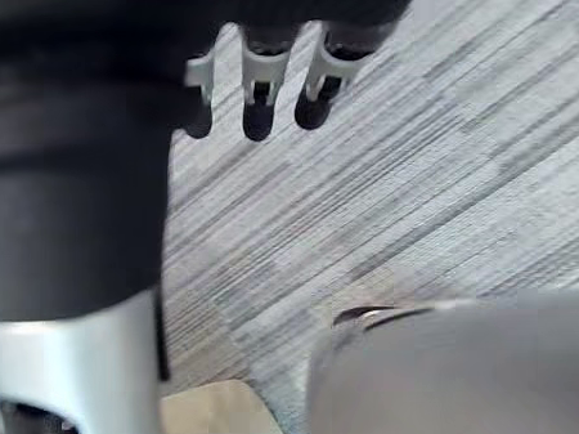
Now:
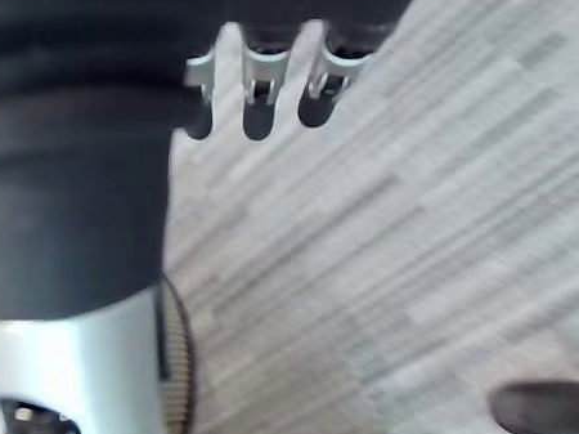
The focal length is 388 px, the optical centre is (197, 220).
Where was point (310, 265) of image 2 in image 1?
[189, 221]
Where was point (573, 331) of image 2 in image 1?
[401, 267]
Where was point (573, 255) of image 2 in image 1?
[402, 203]
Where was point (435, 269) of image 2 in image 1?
[295, 220]
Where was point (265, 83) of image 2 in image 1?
on the gripper
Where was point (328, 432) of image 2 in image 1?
[200, 376]
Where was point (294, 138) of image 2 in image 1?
hidden
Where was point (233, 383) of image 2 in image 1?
hidden
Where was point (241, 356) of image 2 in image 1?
hidden
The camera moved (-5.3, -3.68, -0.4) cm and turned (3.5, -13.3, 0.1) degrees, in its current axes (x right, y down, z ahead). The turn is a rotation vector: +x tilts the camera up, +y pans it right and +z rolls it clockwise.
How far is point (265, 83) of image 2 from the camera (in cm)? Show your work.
Match in image 1: it moves with the camera, so can't triangulate
Depth by eye ≈ 15.2 cm
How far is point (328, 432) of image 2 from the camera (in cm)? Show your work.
Match in image 1: (200, 376)
Lens distortion: small
With the camera's turn undone = (200, 376) rotated by (-3.5, 13.3, -0.1) degrees = (294, 409)
Shift in x = 294 - 328 = -34 px
Pixels from centre = 294 - 197 = 97 px
Depth = (focal length × move right - pixels from centre × move ahead) / shift = (388 × (-5.3) - 97 × (-0.4)) / (-34) = (-2056.4 - (-38.8)) / (-34) = -2017.6 / (-34) = 59.3 cm
